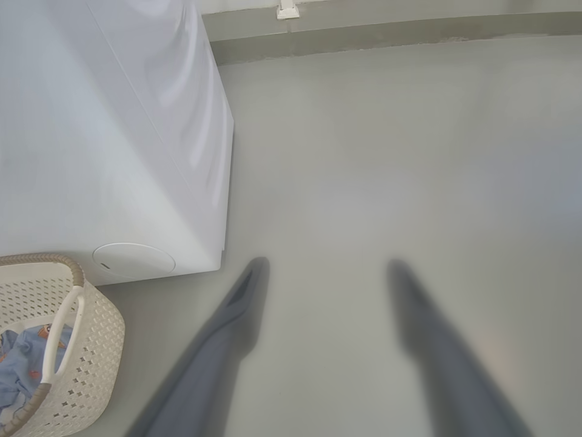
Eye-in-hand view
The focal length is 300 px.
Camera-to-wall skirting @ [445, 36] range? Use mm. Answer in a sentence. In camera coordinates, the wall skirting @ [445, 36] has a depth of 841 mm.
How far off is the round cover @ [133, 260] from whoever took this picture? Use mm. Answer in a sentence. The distance between the lens and the round cover @ [133, 260] is 441 mm.
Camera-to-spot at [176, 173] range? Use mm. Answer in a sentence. The spot at [176, 173] has a depth from the camera of 366 mm.
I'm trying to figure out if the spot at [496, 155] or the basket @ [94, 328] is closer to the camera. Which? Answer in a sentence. Of the spot at [496, 155] and the basket @ [94, 328], the camera is closer to the basket @ [94, 328].
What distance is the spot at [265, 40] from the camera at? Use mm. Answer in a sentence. Relative to the camera, the spot at [265, 40] sits at a depth of 842 mm.
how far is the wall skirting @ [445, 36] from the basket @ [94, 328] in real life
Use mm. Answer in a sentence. Between the basket @ [94, 328] and the wall skirting @ [445, 36], the distance is 1088 mm.
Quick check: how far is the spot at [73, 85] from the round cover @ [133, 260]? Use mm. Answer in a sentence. Between the spot at [73, 85] and the round cover @ [133, 260], the distance is 268 mm.
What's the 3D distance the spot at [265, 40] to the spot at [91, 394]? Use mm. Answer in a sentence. The spot at [265, 40] and the spot at [91, 394] sit about 875 mm from each other.
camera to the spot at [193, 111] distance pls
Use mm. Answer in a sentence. Seen from the camera, the spot at [193, 111] lies at a depth of 441 mm.
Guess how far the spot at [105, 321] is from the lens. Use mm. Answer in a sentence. The spot at [105, 321] has a depth from the camera of 399 mm.
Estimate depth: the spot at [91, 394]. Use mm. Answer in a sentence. Looking through the camera, the spot at [91, 394] is about 352 mm away.
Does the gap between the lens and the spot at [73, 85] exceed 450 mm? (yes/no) no
